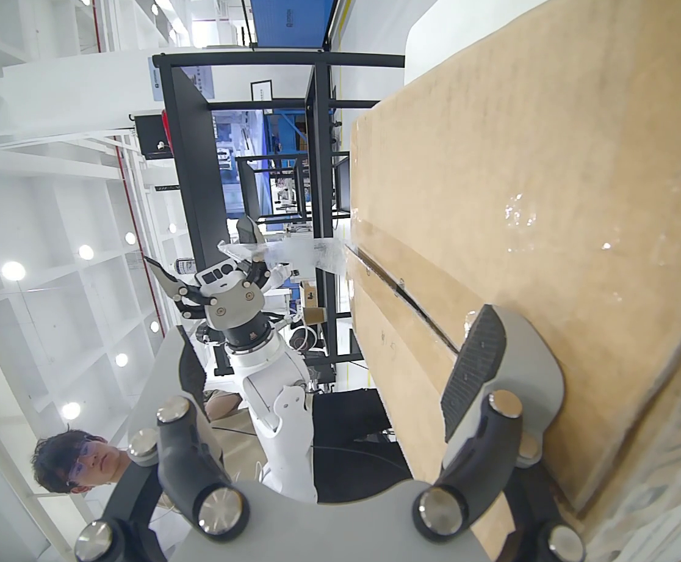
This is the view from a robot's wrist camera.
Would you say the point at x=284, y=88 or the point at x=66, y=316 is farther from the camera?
point at x=66, y=316
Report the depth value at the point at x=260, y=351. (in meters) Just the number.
0.381
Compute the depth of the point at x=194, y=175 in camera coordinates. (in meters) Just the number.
0.725
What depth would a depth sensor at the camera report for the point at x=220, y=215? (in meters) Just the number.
0.890
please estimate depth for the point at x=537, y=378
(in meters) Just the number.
0.081
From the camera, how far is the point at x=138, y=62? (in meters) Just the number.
2.643
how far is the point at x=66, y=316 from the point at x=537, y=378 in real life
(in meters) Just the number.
5.066
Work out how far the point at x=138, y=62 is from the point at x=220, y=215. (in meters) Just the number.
2.926
